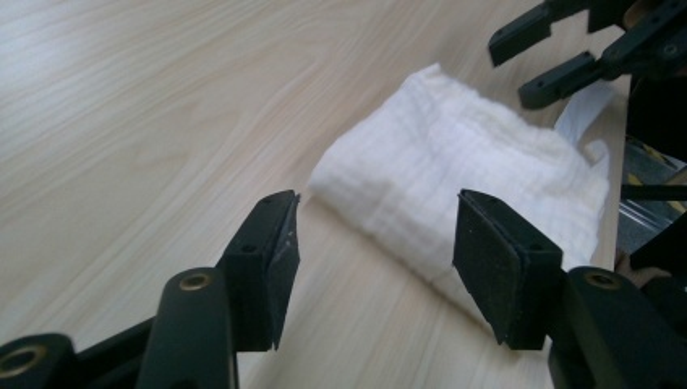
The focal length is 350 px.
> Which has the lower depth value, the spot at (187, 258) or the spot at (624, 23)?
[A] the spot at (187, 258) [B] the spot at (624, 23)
[A] the spot at (187, 258)
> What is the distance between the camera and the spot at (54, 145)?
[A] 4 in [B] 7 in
[B] 7 in
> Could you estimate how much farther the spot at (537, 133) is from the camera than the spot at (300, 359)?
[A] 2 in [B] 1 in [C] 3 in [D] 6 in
[C] 3 in
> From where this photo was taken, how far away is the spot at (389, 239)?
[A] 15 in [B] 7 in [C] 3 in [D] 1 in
[B] 7 in
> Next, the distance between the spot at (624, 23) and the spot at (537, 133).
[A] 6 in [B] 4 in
[B] 4 in
